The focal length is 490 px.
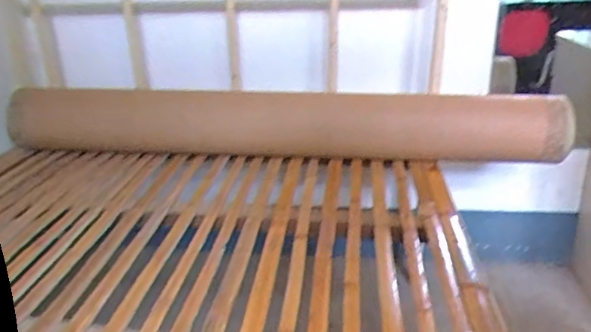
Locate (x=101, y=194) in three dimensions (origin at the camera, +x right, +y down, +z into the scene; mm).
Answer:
(-489, 71, 1227)

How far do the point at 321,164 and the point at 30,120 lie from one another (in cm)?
78.9

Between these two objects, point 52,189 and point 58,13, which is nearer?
point 52,189

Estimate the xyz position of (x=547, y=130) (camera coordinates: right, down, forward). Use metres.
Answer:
(0.632, -0.089, 1.224)

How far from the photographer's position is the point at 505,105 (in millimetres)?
1245

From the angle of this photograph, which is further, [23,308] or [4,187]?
[4,187]

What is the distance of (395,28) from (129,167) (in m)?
0.964

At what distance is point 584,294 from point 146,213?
1275 millimetres

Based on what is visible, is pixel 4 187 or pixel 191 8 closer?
pixel 4 187

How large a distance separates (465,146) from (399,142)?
166 millimetres

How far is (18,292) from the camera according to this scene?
841mm

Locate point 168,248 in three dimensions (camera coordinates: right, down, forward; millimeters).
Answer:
(-247, 160, 946)

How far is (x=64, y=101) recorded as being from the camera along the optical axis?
127.7 cm

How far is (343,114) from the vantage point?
1224mm

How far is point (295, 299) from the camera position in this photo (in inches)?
31.44

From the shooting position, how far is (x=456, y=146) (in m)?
1.225

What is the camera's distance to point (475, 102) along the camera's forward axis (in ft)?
4.103

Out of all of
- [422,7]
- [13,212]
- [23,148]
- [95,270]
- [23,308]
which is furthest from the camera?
[422,7]

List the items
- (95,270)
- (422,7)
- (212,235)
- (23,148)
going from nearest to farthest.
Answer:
1. (95,270)
2. (212,235)
3. (23,148)
4. (422,7)

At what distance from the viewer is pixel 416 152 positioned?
4.090 feet

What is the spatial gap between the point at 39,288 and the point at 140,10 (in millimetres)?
955

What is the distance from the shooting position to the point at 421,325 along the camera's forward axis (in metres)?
0.737

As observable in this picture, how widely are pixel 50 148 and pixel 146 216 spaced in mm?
515
